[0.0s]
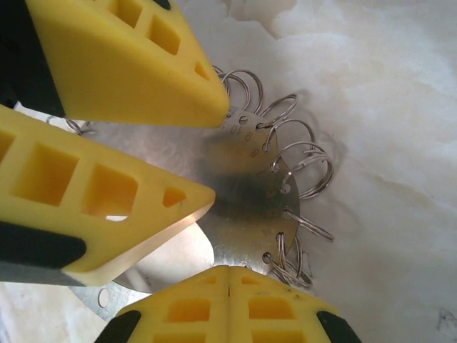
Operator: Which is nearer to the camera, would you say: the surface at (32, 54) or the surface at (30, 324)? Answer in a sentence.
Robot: I'd say the surface at (32, 54).
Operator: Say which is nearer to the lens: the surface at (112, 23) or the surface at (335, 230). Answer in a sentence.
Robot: The surface at (112, 23) is closest.
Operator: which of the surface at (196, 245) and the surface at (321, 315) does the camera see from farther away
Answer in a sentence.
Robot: The surface at (196, 245) is more distant.
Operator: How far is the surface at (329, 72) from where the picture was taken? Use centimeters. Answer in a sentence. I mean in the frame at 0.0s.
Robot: I'd estimate 12 cm.
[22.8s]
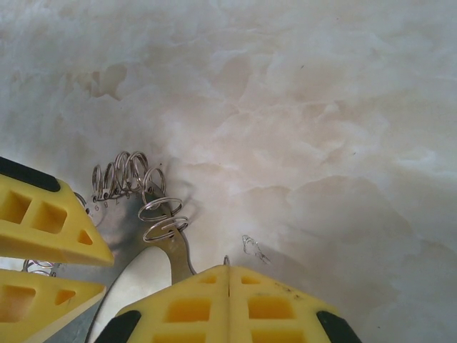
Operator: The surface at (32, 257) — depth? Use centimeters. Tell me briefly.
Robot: Close to 11 cm.
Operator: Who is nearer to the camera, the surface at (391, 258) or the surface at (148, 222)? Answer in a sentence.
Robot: The surface at (391, 258) is closest.
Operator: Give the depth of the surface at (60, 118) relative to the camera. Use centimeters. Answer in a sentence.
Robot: It's about 22 cm away.
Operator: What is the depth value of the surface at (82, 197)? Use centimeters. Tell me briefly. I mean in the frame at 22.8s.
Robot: Looks like 19 cm.
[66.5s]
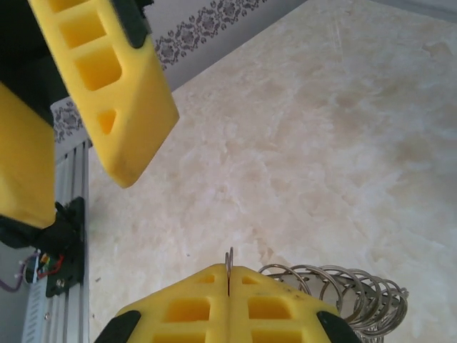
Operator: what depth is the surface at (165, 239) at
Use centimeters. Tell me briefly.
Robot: Maybe 43 cm.
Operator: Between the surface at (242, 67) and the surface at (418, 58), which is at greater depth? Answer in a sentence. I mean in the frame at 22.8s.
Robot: The surface at (242, 67) sits farther back.
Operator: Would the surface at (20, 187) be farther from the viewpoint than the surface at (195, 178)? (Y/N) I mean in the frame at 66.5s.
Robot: N
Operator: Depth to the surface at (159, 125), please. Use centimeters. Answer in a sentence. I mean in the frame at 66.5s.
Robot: It's 9 cm away.
